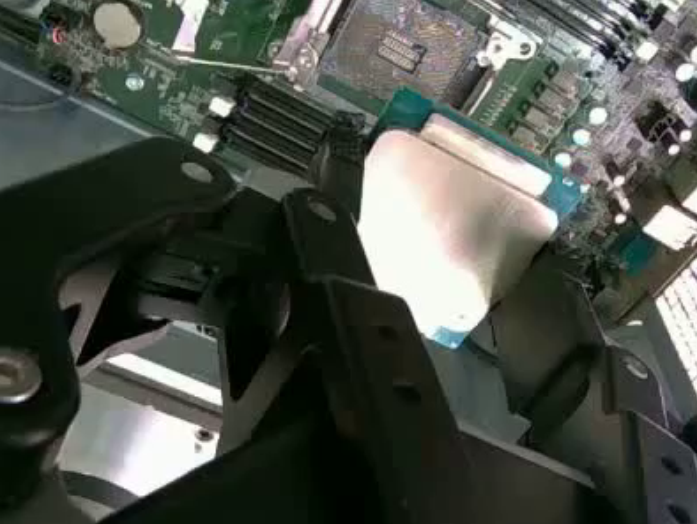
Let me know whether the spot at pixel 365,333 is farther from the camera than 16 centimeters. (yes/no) No
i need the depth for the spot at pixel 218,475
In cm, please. 6.7 centimeters
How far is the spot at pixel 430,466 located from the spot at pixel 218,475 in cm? 2.0 centimeters
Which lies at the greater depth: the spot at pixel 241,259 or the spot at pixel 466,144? The spot at pixel 466,144
